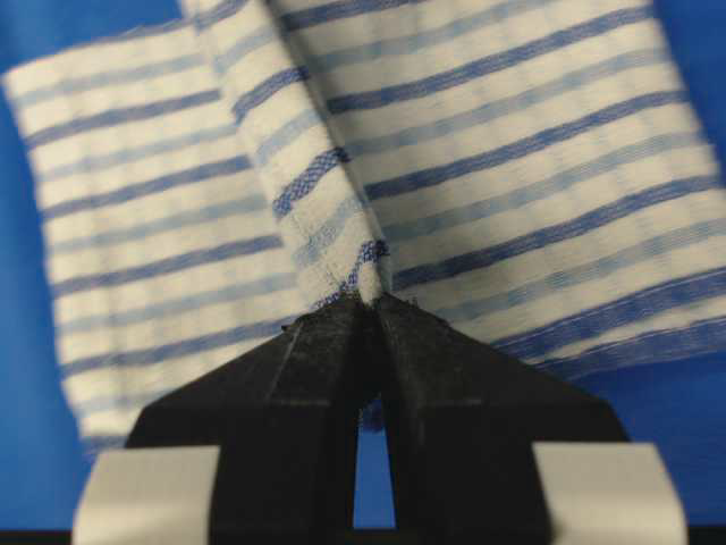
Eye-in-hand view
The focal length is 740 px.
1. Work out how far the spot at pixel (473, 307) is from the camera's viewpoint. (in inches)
8.6
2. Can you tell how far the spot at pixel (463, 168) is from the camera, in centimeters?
22.6
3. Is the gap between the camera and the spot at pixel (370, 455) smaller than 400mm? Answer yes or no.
yes
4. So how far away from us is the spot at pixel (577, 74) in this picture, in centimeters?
22.7
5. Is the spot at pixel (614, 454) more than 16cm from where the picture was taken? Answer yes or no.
no
